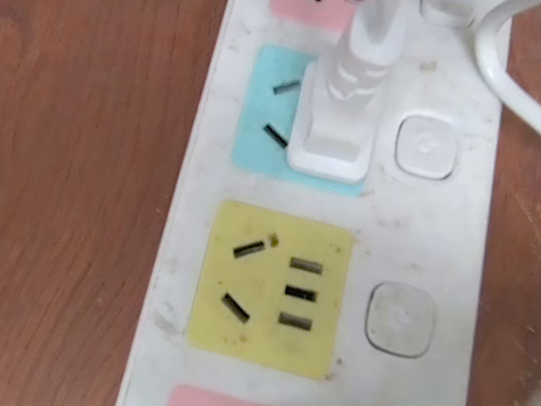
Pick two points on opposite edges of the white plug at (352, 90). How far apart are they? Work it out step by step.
Real size ≈ 1.9 cm
Edges: (304, 76), (380, 98)
Size in pixels = √((380 - 304)² + (98 - 76)²) = 79 px
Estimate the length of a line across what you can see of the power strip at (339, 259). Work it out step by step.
Real size ≈ 7.7 cm
Edges: (168, 212), (477, 298)
Size in pixels = √((477 - 168)² + (298 - 212)²) = 321 px
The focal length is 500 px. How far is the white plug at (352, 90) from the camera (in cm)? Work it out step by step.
Depth = focal length × real size / size in pixels = 500 × 1.9 / 79 = 12.0 cm
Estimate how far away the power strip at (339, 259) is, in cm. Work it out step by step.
Depth = focal length × real size / size in pixels = 500 × 7.7 / 321 = 12.0 cm
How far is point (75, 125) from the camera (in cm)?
15.9
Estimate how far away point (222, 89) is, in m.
0.132
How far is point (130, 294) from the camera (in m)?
0.147
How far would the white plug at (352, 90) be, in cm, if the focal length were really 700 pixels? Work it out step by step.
Depth = focal length × real size / size in pixels = 700 × 1.9 / 79 = 16.8 cm
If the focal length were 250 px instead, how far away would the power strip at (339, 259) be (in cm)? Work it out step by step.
Depth = focal length × real size / size in pixels = 250 × 7.7 / 321 = 6.0 cm
